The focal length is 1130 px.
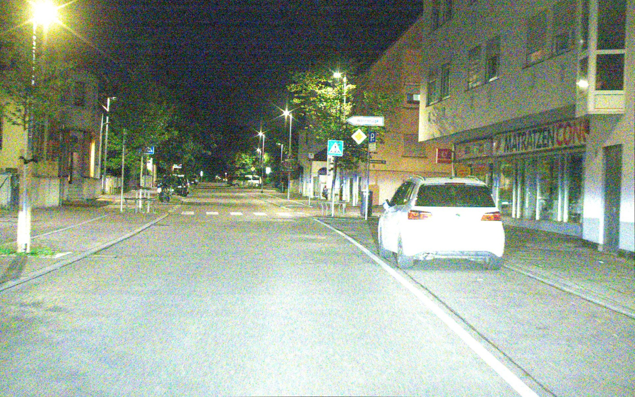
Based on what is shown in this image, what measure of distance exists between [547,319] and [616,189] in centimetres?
1217

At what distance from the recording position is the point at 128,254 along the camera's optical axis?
74.0 ft

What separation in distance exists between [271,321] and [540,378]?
13.5ft

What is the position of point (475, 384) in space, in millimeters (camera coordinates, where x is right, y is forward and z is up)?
(1229, 8711, -1449)

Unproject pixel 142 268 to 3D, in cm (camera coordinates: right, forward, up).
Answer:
(-295, 1929, -125)

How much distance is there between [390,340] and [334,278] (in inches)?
261

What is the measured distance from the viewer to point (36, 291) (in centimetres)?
1521

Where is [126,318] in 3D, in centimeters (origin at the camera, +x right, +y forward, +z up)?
(-207, 1239, -135)

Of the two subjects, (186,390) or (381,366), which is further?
(381,366)

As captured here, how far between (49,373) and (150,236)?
20.7 meters

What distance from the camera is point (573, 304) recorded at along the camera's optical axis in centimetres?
1446

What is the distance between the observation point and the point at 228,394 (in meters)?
8.22

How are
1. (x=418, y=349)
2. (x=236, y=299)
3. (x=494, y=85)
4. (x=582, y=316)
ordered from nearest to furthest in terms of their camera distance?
(x=418, y=349)
(x=582, y=316)
(x=236, y=299)
(x=494, y=85)

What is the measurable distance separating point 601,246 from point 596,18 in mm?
4987

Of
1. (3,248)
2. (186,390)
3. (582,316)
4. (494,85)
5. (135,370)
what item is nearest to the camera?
(186,390)

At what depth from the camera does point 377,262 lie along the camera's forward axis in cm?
2067

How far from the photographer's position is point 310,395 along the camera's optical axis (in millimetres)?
8206

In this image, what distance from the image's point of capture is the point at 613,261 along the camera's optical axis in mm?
21493

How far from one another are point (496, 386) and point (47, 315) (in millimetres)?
6011

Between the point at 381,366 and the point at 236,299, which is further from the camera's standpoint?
the point at 236,299

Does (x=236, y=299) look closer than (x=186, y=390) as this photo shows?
No

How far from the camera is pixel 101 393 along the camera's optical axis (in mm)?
8107

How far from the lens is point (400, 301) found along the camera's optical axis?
14.4 meters
